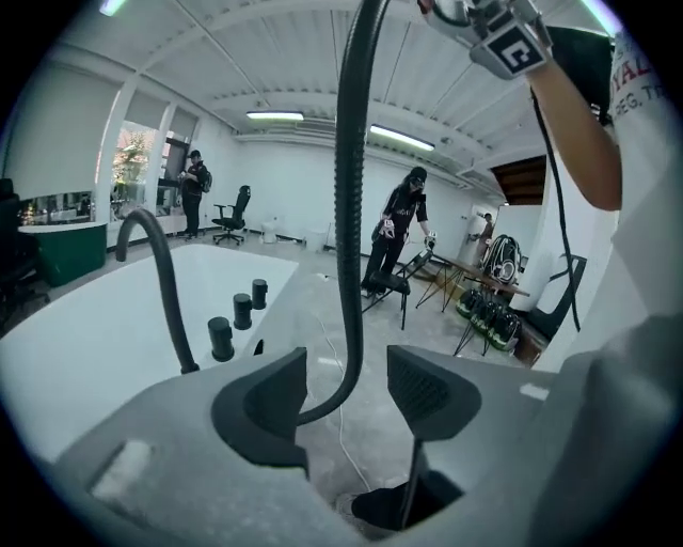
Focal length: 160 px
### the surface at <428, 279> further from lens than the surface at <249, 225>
no

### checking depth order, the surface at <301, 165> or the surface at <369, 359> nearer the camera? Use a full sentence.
Out of the surface at <301, 165> and the surface at <369, 359>, closest to the camera is the surface at <369, 359>.

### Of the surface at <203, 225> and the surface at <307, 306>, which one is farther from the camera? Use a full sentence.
In this photo, of the surface at <307, 306> and the surface at <203, 225>, the more distant one is the surface at <203, 225>.

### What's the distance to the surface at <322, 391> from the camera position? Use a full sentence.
The distance between the lens and the surface at <322, 391> is 0.81 m.

